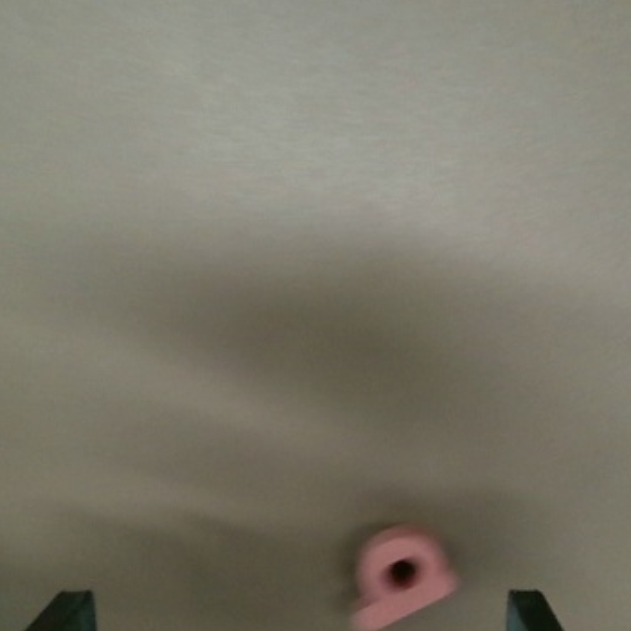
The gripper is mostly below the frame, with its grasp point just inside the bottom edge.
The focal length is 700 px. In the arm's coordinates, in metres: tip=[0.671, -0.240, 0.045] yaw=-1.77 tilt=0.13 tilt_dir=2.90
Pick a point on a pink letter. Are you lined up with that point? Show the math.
Pink letter: pixel (399, 574)
Where the gripper would land: (314, 508)
Gap right in the image ≈ 0.027 m
Gap up in the image ≈ -0.022 m
Image right, in the arm's axes = (cos(yaw), sin(yaw)) = (cos(-1.77), sin(-1.77)) = (-0.198, -0.980)
Image up, in the arm's axes = (-sin(yaw), cos(yaw)) = (0.980, -0.198)
Move = gap right · image right + gap up · image up = 0.027 · (-0.198, -0.980) + (-0.022) · (0.980, -0.198) = (-0.027, -0.022) m
New position = tip + move = (0.671, -0.240) + (-0.027, -0.022) = (0.644, -0.262) m
Length of the move = √((-0.027)² + (-0.022)²) = 0.035 m
Lined up (within 0.02 m)? 0.035 ≥ 0.02, so no
